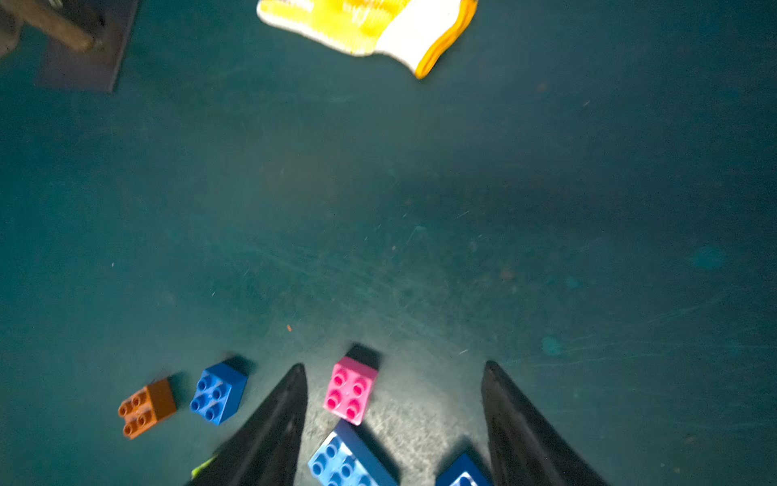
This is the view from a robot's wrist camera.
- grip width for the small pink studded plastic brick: 0.032 m.
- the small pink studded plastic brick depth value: 0.210 m.
